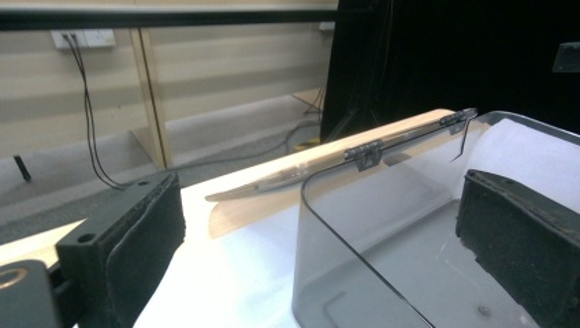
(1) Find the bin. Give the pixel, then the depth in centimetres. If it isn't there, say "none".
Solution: (412, 226), 26.5 cm
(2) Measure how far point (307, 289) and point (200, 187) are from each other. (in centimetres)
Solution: 16.1 cm
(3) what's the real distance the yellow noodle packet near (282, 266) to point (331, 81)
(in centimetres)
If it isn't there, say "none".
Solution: none
